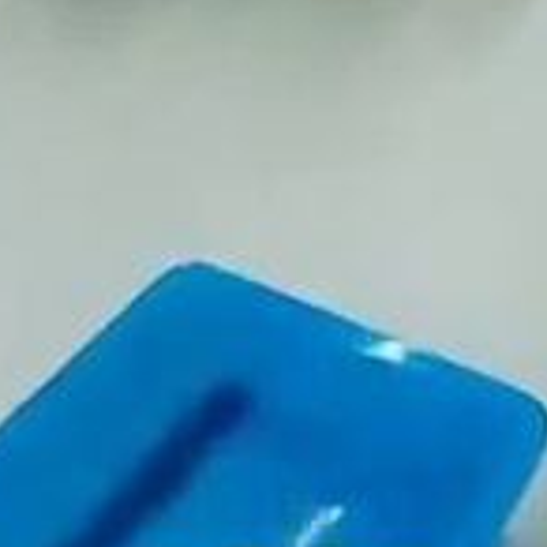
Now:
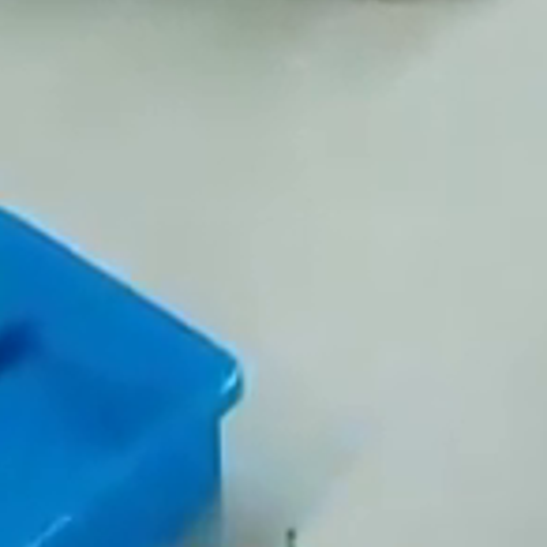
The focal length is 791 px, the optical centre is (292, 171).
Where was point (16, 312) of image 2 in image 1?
[227, 370]
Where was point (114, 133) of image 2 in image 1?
[250, 144]
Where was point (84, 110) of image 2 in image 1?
[208, 123]
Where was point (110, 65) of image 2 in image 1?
[218, 69]
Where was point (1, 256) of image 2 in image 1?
[212, 314]
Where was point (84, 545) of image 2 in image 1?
out of view
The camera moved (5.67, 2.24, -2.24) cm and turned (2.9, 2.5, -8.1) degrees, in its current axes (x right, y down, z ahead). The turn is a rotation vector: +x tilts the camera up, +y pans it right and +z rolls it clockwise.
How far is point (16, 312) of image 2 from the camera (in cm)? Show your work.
Same point in image 1: (227, 370)
Lens distortion: too large to triangulate
Estimated depth ≈ 26.6 cm
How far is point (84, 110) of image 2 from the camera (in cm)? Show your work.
Same point in image 1: (208, 123)
Lens distortion: too large to triangulate
Estimated depth ≈ 42.4 cm
